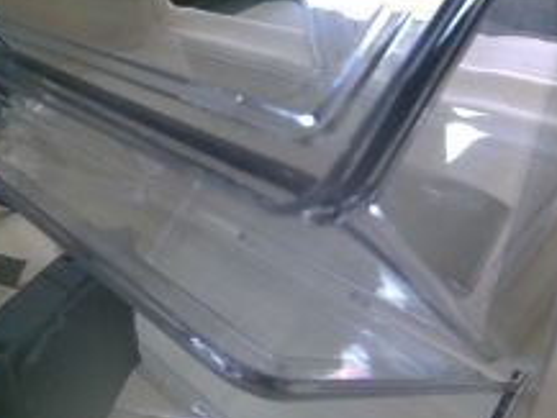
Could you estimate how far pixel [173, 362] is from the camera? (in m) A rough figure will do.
0.30 m

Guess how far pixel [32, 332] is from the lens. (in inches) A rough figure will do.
3 in

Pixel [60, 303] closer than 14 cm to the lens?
yes

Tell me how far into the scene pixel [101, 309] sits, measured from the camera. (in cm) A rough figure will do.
8 cm

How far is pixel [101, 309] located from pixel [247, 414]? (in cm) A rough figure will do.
20 cm

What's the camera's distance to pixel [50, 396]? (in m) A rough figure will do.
0.07 m

